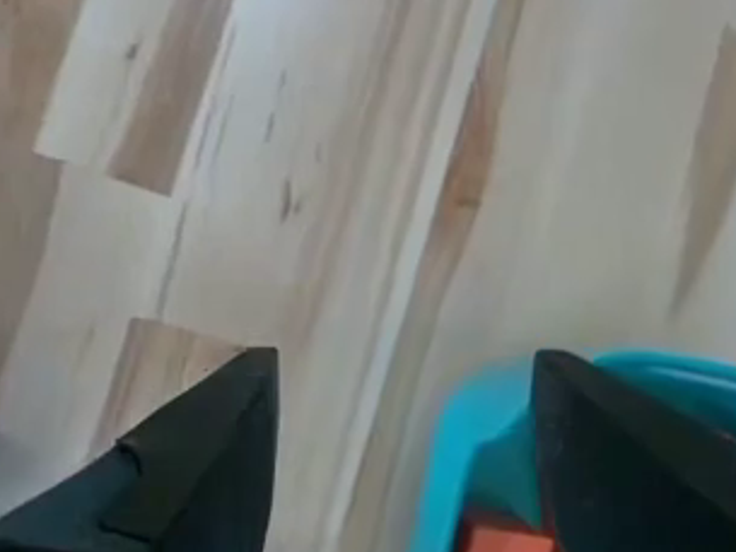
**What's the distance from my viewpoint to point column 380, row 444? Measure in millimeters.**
Roughly 274 millimeters from the viewpoint.

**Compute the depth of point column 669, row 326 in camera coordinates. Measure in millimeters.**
About 305 millimeters from the camera.

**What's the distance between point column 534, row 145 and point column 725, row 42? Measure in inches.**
Straight line: 3.7 inches.

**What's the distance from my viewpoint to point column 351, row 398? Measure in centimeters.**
The depth is 27.1 centimeters.

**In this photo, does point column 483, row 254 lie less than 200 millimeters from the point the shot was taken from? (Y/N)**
N.

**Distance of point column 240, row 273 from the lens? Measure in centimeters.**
Depth: 26.0 centimeters.

